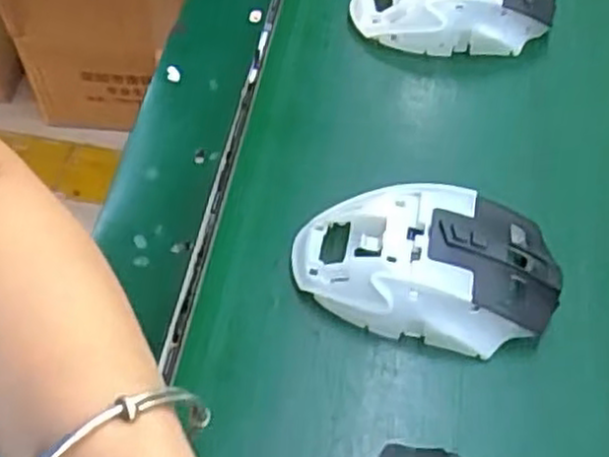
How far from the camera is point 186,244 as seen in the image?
34.4 cm

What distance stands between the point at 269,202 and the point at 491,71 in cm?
15.0

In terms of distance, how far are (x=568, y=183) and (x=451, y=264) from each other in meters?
0.100

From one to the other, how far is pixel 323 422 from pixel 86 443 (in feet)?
0.364

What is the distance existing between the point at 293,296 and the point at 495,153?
5.18 inches

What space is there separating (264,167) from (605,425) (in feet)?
0.657

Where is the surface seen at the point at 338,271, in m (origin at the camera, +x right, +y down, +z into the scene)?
(0.015, 0.018, 0.325)

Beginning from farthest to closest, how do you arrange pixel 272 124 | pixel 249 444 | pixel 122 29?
pixel 122 29 → pixel 272 124 → pixel 249 444

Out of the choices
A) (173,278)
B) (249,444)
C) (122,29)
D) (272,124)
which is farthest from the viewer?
(122,29)

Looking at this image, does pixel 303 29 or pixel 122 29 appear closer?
pixel 303 29

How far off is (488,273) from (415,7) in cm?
16.3

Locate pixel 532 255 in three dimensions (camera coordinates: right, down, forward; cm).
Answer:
(10.0, 1.2, 32.7)

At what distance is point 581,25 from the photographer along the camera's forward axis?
0.431 m

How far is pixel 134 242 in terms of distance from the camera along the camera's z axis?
1.147 ft

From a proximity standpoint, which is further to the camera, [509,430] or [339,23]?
[339,23]

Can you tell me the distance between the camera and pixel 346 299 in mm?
324

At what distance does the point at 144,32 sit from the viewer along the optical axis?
42.61 inches

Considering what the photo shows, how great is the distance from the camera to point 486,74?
0.416 metres

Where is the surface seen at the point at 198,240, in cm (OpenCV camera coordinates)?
(-4.9, 0.6, 35.2)

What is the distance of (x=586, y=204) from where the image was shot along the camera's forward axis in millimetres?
366

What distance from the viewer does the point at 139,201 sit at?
1.193ft

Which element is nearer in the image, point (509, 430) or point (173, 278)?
point (509, 430)

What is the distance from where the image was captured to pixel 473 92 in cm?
40.8
